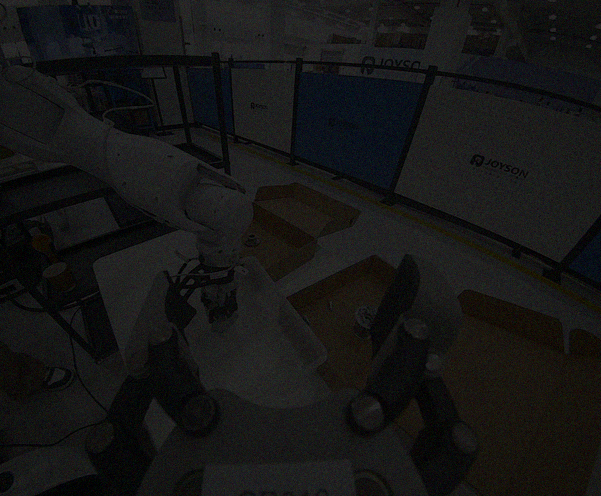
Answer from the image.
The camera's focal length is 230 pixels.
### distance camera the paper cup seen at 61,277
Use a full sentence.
From where the picture was taken, the paper cup seen at 61,277 is about 72.6cm away.

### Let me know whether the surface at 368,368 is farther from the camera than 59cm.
no

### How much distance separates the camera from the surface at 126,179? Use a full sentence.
In camera coordinates, the surface at 126,179 has a depth of 31.6cm.

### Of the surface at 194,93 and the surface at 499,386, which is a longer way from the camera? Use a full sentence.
Of the surface at 194,93 and the surface at 499,386, the one farther from the camera is the surface at 194,93.

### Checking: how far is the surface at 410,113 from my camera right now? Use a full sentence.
From the viewpoint of this photo, the surface at 410,113 is 172.9cm away.

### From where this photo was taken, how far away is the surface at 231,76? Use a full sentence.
The range from the camera to the surface at 231,76 is 291.8cm.

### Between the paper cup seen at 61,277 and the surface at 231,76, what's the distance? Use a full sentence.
The direct distance between the paper cup seen at 61,277 and the surface at 231,76 works out to 324.7cm.

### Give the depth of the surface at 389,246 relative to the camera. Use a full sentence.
The range from the camera to the surface at 389,246 is 160.8cm.

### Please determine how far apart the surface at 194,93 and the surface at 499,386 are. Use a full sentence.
In the real scene, the surface at 194,93 and the surface at 499,386 are separated by 444.3cm, point to point.

